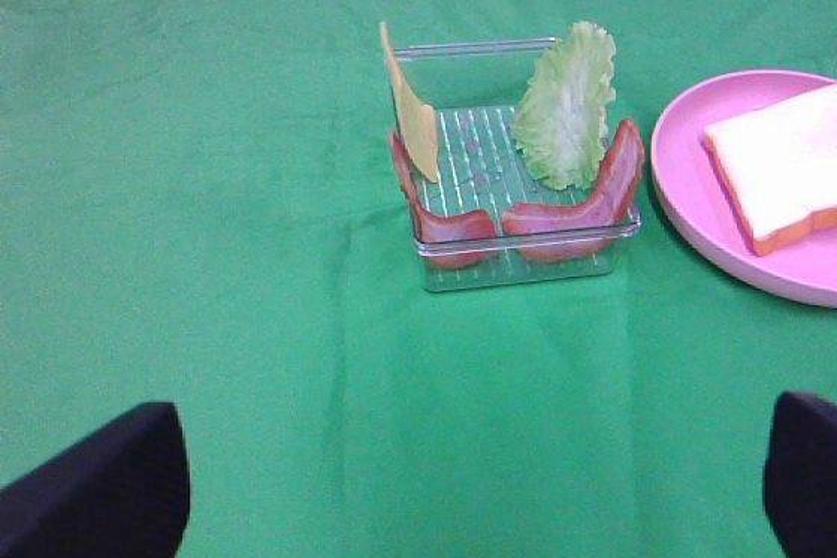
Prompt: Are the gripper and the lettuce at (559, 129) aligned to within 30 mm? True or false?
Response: False.

